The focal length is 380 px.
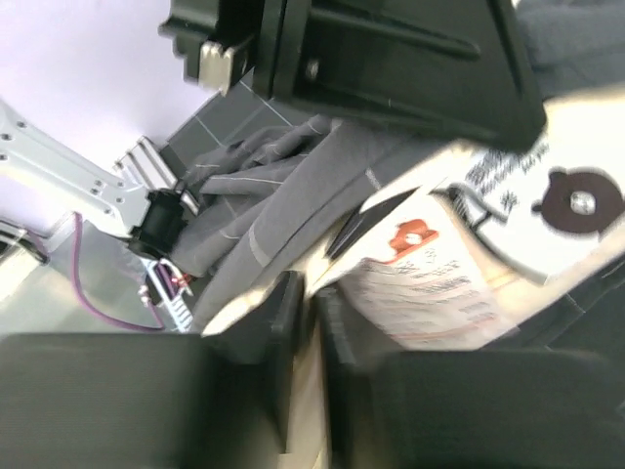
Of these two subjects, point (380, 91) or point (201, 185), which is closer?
point (380, 91)

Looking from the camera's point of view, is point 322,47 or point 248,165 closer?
point 322,47

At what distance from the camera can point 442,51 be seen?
3.96 inches

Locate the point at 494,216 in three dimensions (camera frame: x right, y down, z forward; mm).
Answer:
(53, -5, 111)

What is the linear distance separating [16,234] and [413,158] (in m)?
0.82

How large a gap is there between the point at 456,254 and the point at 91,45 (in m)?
0.71

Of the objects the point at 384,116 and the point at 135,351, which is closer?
the point at 135,351

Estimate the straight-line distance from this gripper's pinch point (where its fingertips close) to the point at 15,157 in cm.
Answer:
34.0

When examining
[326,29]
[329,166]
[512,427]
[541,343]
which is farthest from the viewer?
[541,343]

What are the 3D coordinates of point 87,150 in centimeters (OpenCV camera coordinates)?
(-42.6, -15.6, 71.3)

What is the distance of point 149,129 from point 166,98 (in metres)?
0.07

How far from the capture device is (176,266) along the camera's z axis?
1.842 ft

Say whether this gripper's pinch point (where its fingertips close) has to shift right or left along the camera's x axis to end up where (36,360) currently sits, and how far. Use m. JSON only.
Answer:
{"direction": "left", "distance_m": 0.021}

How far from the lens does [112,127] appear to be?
0.71 meters

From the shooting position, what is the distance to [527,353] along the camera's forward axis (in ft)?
0.11

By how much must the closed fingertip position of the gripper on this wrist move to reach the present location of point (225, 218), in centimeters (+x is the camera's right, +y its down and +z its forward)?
(-13.2, -4.2, 43.1)

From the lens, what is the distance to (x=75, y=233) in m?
0.73

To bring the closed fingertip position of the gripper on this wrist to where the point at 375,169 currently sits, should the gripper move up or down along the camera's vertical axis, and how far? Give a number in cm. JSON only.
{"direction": "up", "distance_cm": 3.9}

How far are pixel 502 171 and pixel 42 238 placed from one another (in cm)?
85.8

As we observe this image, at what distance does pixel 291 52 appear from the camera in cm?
8.9

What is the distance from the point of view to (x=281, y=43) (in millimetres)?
87

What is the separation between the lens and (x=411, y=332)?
126mm

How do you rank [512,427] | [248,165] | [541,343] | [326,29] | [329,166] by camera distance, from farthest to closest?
[248,165], [541,343], [329,166], [326,29], [512,427]

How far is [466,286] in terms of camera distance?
0.374 feet

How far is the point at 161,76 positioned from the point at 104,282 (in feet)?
1.27

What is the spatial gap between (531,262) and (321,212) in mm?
66

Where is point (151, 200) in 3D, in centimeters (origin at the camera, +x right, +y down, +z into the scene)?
(-20.0, -4.1, 47.1)
